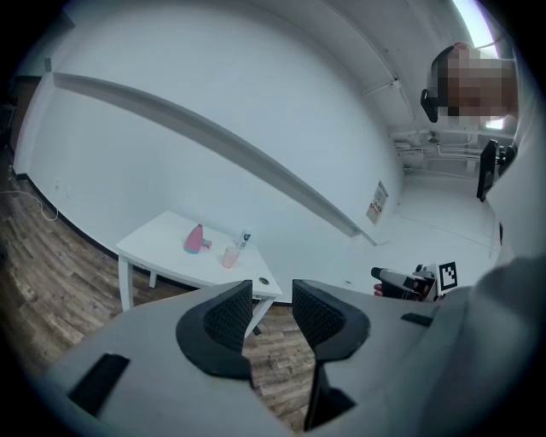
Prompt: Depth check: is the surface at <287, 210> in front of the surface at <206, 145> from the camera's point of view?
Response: no

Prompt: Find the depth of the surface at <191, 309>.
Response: 0.051 m

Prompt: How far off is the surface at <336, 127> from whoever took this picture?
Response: 1.049 m

